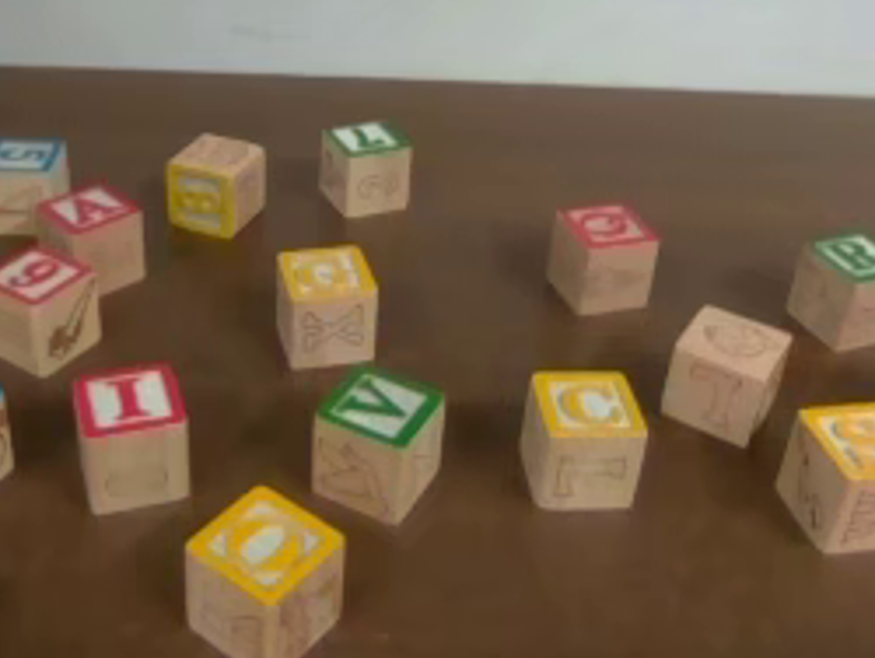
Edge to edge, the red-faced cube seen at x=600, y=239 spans 4.0 centimeters.
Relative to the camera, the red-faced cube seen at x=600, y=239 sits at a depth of 43.5 centimeters.
